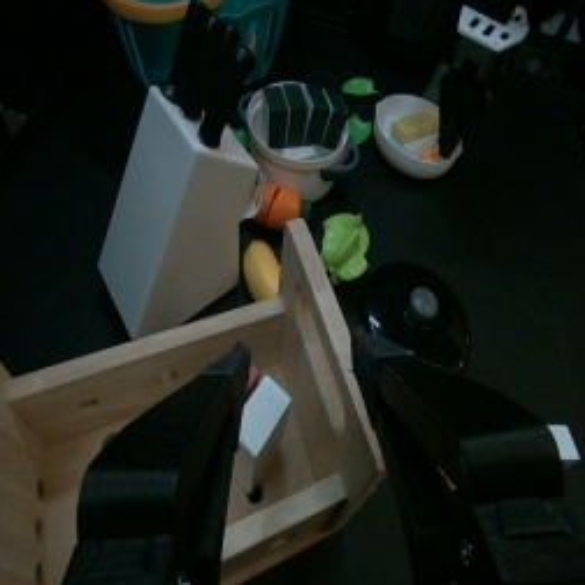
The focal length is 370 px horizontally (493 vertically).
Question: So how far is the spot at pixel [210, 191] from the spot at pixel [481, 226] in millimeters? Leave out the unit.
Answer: 341

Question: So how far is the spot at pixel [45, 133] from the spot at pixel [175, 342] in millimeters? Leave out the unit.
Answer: 330

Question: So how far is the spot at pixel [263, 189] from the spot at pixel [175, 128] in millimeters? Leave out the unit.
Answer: 138

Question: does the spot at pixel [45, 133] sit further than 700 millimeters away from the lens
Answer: No.

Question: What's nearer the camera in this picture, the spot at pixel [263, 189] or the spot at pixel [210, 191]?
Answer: spot at pixel [210, 191]

